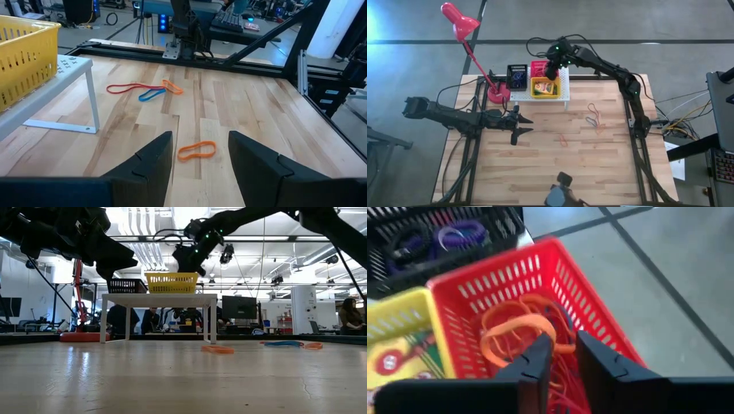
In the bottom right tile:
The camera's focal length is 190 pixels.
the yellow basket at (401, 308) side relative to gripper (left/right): Left.
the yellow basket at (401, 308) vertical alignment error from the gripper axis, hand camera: Up 0.9 cm.
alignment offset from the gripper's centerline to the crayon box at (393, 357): Left 12.4 cm and down 2.4 cm.
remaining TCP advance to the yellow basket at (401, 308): 3.2 cm.
